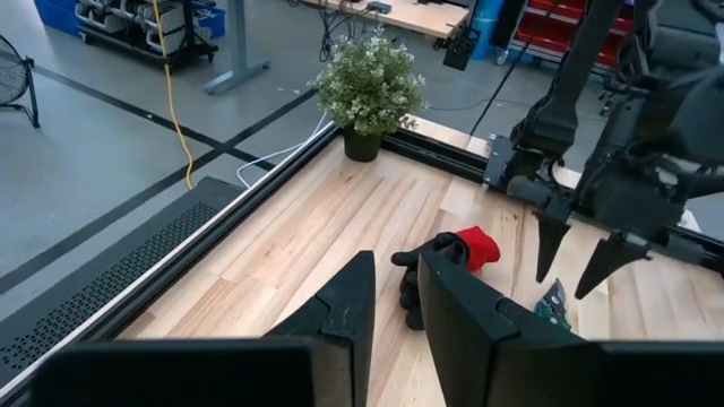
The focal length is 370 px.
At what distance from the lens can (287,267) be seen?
0.486m

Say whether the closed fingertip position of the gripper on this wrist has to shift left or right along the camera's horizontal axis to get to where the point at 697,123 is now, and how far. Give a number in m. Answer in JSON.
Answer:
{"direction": "right", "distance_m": 0.242}

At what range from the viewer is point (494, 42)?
3.810m

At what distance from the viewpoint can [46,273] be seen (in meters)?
1.357

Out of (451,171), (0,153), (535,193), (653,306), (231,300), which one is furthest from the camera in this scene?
(0,153)

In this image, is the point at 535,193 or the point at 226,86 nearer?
the point at 535,193

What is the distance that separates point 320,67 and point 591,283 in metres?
3.232

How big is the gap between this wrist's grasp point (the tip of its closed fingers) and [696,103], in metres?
0.307

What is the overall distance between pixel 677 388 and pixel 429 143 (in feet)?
2.423

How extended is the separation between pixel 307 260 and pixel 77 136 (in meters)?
2.175

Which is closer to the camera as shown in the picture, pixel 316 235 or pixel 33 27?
pixel 316 235

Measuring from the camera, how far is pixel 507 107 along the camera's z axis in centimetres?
317.2

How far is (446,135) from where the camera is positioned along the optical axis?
32.28 inches

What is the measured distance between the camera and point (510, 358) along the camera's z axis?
2.04 inches

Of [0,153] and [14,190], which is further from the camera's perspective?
[0,153]

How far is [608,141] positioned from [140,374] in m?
0.430

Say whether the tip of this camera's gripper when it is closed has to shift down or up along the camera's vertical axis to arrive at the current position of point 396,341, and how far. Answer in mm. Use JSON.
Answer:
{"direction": "down", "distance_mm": 140}

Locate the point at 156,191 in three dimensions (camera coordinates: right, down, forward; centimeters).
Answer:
(-101.5, -7.4, 177.3)

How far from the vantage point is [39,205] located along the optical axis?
1.599 metres

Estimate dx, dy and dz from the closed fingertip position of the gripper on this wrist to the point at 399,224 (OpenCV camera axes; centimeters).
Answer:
(4.5, 0.9, 47.4)

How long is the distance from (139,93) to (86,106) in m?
0.328

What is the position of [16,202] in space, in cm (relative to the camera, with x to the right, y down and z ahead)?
(-152.5, -1.7, 158.6)

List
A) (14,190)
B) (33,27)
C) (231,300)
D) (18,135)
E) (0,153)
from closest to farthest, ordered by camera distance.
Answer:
(231,300)
(14,190)
(0,153)
(18,135)
(33,27)

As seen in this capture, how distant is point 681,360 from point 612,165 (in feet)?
1.241

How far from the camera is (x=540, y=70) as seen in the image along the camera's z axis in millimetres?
4090

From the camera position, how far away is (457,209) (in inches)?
24.99

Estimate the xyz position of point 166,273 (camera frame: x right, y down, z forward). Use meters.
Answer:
(-0.236, 0.079, 0.433)
